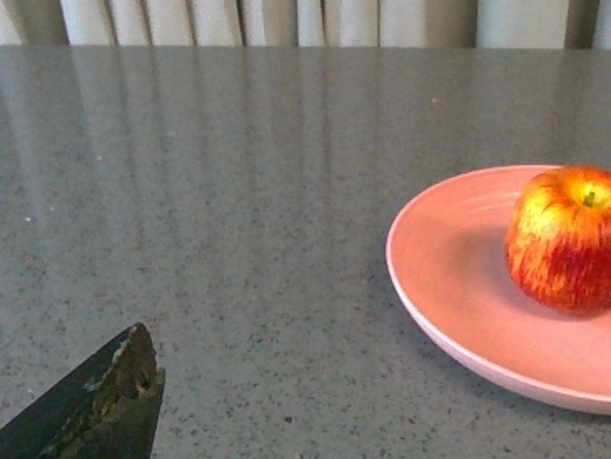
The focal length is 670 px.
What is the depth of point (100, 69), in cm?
68.0
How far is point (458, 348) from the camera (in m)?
0.278
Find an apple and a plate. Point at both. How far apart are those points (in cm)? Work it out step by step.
Apple: pixel (581, 242), depth ≈ 29.4 cm
Plate: pixel (464, 292), depth ≈ 34.6 cm
Difference across the image ≈ 5.3 cm
Depth difference = 34.6 - 29.4 = 5.2 cm
Straight-line distance = sqrt(difference across the image^2 + depth difference^2) = sqrt(5.3^2 + 5.2^2) = 7.4 cm
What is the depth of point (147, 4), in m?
0.718
